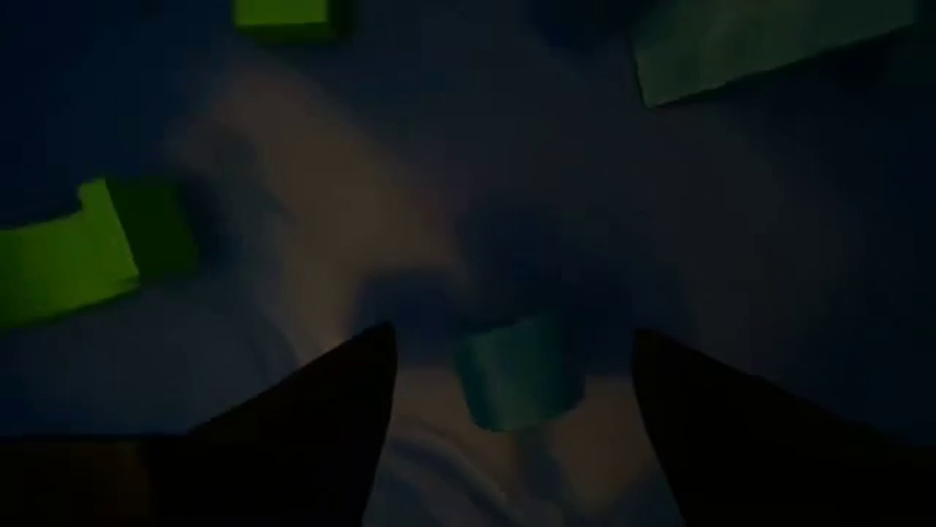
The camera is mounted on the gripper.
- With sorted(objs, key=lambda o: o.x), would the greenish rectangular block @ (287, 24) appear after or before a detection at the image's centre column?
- before
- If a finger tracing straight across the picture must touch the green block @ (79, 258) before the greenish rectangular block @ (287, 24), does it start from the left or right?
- left
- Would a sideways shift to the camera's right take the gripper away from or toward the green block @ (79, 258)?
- away from
